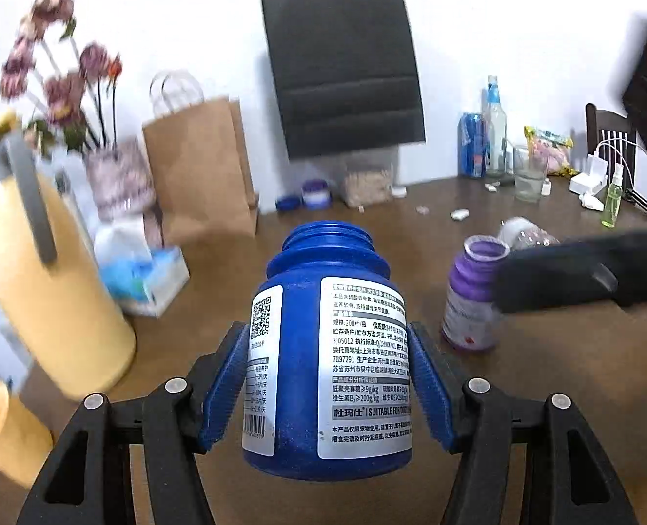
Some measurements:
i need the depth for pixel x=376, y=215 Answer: 545 millimetres
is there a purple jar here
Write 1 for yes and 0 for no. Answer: 1
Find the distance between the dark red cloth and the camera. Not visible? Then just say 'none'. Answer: none
